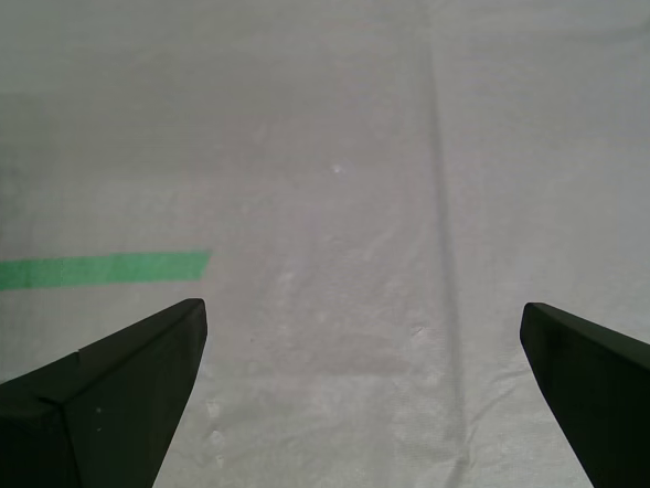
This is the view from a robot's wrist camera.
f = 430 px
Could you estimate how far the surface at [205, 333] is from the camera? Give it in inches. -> About 4.3 inches
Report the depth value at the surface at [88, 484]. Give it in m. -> About 0.063 metres
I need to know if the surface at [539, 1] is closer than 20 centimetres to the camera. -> No
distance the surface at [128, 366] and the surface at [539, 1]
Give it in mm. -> About 373 millimetres
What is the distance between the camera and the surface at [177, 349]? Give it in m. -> About 0.089 metres
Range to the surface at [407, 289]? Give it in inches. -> About 11.5 inches
